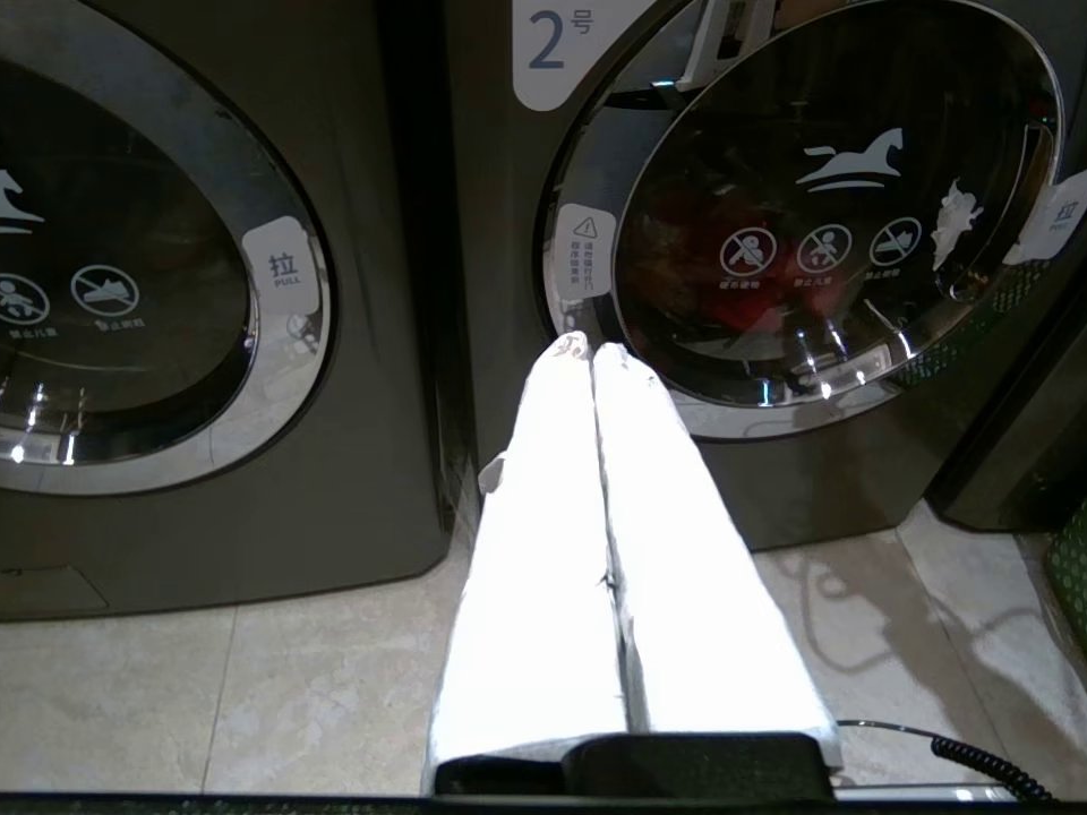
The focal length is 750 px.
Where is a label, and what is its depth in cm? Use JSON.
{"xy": [277, 241], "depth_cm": 64.2}
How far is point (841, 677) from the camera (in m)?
0.997
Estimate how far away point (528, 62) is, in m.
0.548
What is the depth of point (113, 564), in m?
0.949
